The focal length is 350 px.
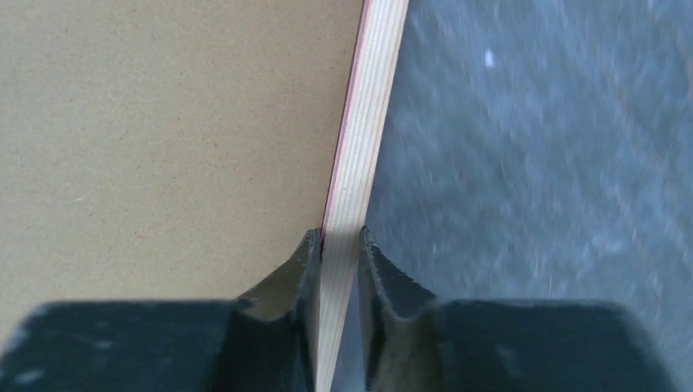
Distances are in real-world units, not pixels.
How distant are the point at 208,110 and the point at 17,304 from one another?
4.49 inches

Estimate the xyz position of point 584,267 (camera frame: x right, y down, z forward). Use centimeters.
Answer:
(13.5, 4.0, 19.7)

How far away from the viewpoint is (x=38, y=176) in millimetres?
140

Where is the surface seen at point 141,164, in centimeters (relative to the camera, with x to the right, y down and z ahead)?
(-8.4, -1.4, 14.6)

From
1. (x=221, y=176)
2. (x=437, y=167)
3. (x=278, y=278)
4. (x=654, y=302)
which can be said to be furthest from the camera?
(x=654, y=302)

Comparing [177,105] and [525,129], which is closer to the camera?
[177,105]

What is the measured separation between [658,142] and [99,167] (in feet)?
0.91

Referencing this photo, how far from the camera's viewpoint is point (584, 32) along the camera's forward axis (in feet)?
0.58

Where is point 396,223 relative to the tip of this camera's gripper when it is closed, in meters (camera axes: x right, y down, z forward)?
(0.027, -0.004, 0.025)

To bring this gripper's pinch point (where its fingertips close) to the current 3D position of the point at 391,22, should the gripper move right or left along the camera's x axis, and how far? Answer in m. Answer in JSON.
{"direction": "right", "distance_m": 0.019}

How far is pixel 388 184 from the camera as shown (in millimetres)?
171

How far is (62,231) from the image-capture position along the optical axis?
0.474 feet

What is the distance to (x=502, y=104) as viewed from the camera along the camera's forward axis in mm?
174

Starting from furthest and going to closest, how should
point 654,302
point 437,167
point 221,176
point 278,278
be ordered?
point 654,302 > point 437,167 > point 221,176 > point 278,278

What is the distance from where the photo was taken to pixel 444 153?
17.3 cm

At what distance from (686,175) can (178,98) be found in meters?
0.27

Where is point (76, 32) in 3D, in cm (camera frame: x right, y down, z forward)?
(-10.3, -6.3, 13.4)

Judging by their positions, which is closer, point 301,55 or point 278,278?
point 278,278

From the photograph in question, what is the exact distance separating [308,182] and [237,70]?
56 millimetres

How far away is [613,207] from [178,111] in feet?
0.74

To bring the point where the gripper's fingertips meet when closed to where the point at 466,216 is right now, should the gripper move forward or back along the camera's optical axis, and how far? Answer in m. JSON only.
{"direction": "forward", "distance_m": 0.031}

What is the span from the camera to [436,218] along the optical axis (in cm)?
17.7

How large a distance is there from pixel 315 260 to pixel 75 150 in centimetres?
11.2

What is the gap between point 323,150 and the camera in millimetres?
159

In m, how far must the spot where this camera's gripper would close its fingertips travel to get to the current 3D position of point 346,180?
0.03

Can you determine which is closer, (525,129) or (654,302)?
(525,129)

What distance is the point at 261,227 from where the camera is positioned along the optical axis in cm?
16.1
